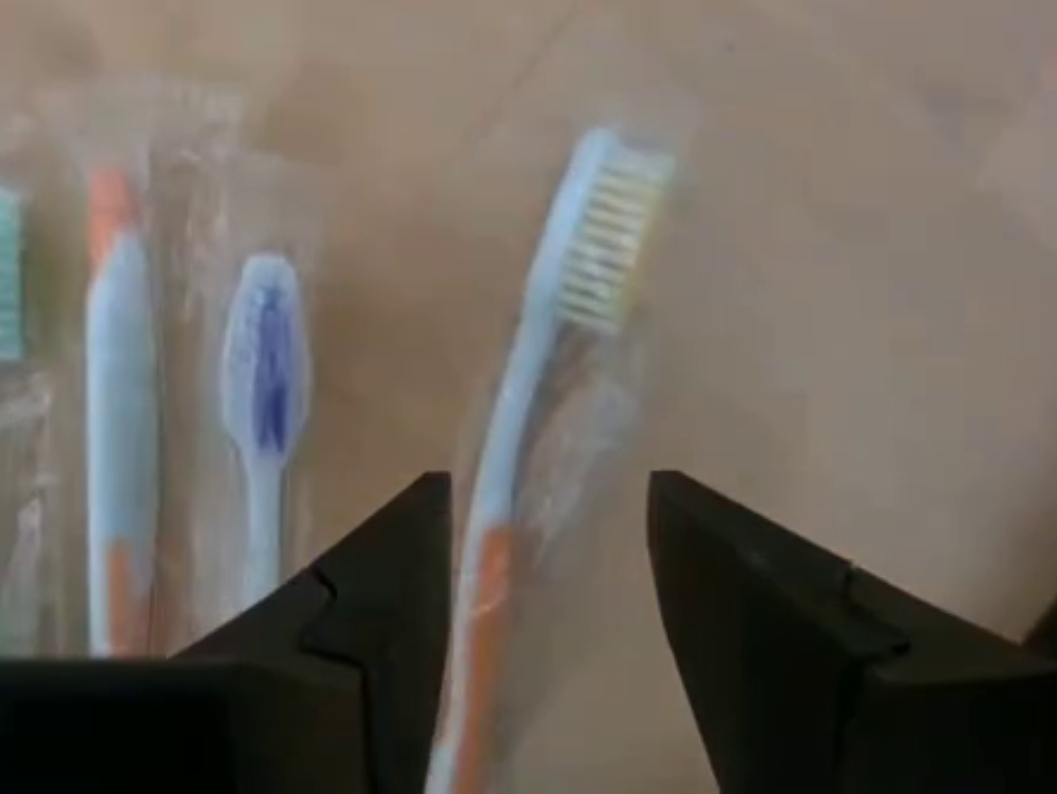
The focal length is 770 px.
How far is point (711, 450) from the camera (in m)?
0.121
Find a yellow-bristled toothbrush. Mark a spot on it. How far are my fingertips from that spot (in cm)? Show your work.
Where the fingertips would meet: at (548, 499), depth ≈ 10.9 cm
Yellow-bristled toothbrush: at (119, 303), depth ≈ 11.2 cm
Ahead = object depth − fingertip depth = 11.2 − 10.9 = 0.3 cm
Right of the fingertips ≈ -6.3 cm
Down from the fingertips ≈ -2.8 cm
Total distance = √(ahead² + right² + down²) = √(0.3² + (-6.3)² + (-2.8)²) = 6.9 cm
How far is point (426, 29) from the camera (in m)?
0.116
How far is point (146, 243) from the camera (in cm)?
11.7
